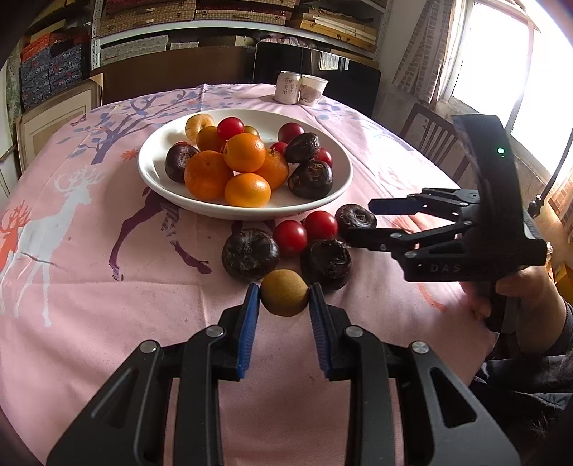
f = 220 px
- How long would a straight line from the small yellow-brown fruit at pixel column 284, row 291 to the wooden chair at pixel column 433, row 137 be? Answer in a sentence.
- Between the small yellow-brown fruit at pixel column 284, row 291 and the wooden chair at pixel column 433, row 137, the distance is 40.5 in.
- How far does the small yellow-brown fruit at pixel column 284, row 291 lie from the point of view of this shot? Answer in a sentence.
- The z-distance from the camera to the small yellow-brown fruit at pixel column 284, row 291 is 4.5 in.
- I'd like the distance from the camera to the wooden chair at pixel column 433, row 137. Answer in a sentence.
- The wooden chair at pixel column 433, row 137 sits 29.1 in from the camera.
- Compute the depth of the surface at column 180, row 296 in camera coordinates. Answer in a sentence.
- Looking through the camera, the surface at column 180, row 296 is about 5.6 in away.
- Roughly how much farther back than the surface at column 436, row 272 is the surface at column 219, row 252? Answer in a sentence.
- Taking the surface at column 436, row 272 as the reference, the surface at column 219, row 252 is farther away by 2.4 in.
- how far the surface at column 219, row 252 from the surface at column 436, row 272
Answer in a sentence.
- The direct distance between the surface at column 219, row 252 and the surface at column 436, row 272 works out to 6.4 in.
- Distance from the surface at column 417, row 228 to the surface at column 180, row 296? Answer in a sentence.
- Measured point to point, the surface at column 180, row 296 and the surface at column 417, row 228 are 10.6 in apart.
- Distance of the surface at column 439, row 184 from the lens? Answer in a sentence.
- The distance between the camera and the surface at column 439, row 184 comes out to 13.8 in.
